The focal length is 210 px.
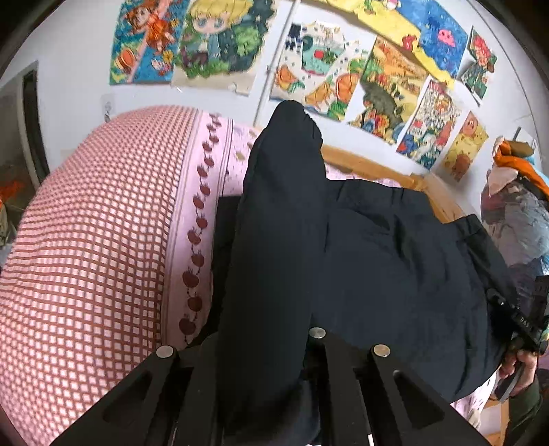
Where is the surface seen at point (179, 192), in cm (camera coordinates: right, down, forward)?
(-11.3, -5.7, 23.9)

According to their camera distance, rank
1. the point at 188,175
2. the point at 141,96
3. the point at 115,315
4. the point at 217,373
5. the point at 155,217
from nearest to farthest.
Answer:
the point at 217,373, the point at 115,315, the point at 155,217, the point at 188,175, the point at 141,96

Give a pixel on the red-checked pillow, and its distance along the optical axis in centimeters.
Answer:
[96,247], 14.5 centimeters

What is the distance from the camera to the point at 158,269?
188mm

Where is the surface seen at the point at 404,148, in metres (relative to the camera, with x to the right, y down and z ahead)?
(0.533, -0.364, 0.671)

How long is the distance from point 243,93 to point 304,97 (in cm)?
18.7

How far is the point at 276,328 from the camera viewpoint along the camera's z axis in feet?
0.23

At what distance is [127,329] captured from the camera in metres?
0.14

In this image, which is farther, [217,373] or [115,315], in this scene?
[115,315]

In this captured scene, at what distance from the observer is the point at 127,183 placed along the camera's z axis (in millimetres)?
193

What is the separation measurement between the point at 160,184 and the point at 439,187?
3.121 ft

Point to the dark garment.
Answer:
[395, 261]

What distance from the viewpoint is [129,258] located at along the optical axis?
0.17m

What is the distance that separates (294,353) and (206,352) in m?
0.04

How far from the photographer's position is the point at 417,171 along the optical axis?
29.54 inches

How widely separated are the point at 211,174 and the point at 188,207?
0.246ft

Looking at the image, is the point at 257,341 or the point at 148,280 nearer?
the point at 257,341

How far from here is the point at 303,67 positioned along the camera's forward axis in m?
0.46

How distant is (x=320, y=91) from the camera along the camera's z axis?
523mm
